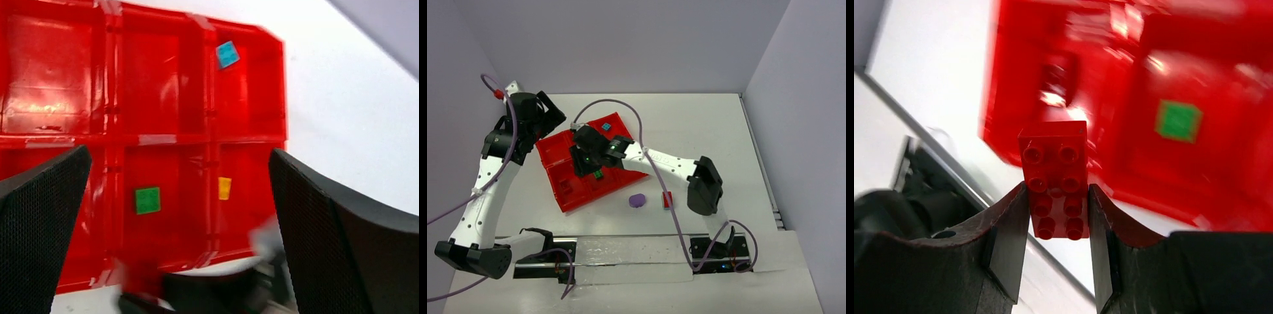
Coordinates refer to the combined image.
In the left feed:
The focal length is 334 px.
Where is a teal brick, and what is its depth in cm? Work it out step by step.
Position in the image: (227, 54)
Edges: (221, 45), (231, 64)
Span in the image = √((231 - 221)² + (64 - 45)²) = 21 px
Physical span ≈ 3.1 cm
Depth = focal length × physical span / span in the image = 334 × 3.1 / 21 = 49.3 cm
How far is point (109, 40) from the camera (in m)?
0.362
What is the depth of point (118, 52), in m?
0.366
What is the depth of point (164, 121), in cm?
46.5
